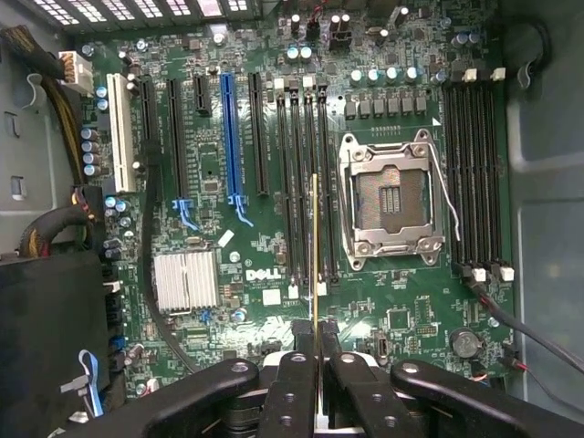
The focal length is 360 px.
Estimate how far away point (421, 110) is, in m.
0.265
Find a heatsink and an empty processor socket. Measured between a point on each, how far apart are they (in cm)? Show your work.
Heatsink: pixel (184, 280), depth ≈ 27.1 cm
Empty processor socket: pixel (391, 195), depth ≈ 27.1 cm
Difference in the image plane ≈ 16.9 cm
Depth difference = 27.1 − 27.1 = 0.0 cm
Distance = √(difference in the image plane² + depth difference²) = √(16.9² + 0.0²) = 16.9 cm
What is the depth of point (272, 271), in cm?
27.8
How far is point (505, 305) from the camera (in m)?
0.277
